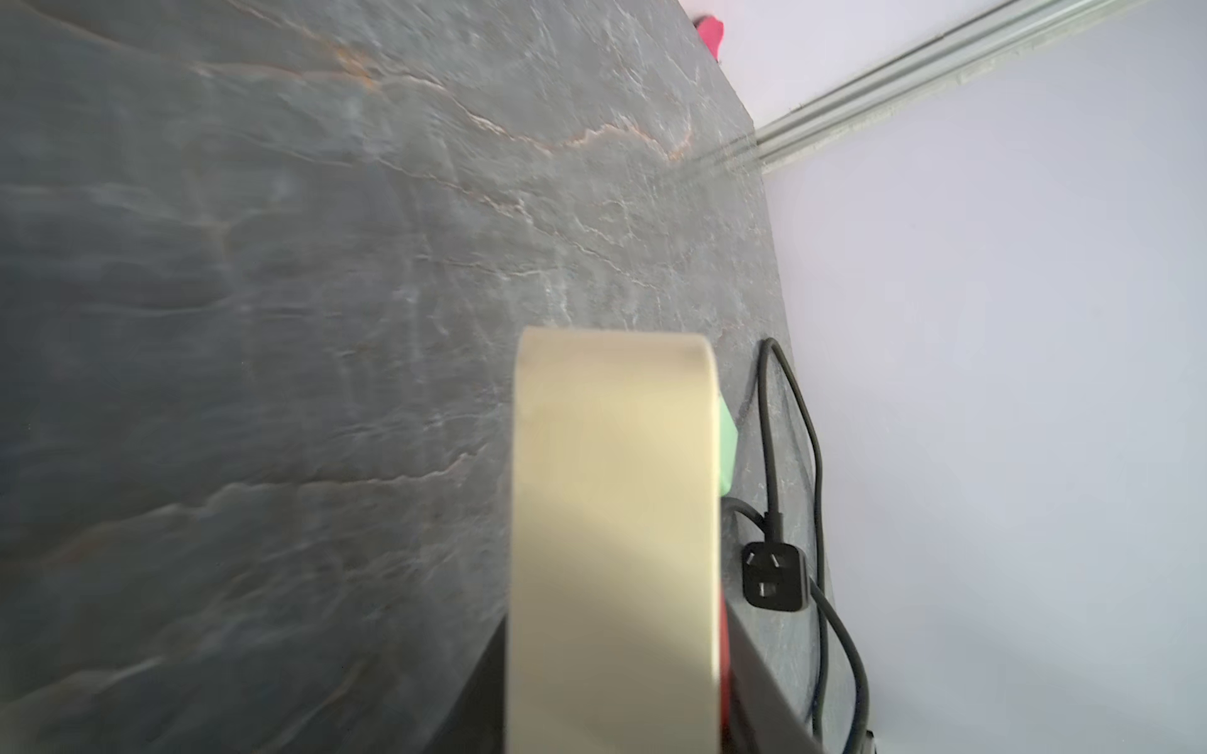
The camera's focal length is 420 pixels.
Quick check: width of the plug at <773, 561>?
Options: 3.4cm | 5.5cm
3.4cm
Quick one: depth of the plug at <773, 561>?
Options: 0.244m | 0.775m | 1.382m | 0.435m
0.244m
